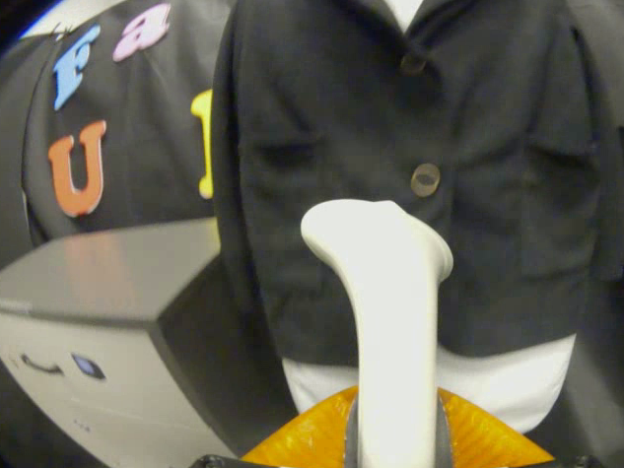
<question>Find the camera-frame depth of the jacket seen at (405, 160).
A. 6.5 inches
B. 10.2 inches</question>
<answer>B</answer>
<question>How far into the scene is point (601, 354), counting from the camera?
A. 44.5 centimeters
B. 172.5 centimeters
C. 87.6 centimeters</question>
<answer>A</answer>
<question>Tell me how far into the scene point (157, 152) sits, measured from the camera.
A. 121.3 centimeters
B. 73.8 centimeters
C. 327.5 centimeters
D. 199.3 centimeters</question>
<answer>B</answer>
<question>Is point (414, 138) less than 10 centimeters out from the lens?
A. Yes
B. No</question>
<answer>B</answer>
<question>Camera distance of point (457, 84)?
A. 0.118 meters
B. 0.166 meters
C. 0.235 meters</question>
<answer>C</answer>
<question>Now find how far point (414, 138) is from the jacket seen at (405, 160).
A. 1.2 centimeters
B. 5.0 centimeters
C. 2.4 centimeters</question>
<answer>C</answer>
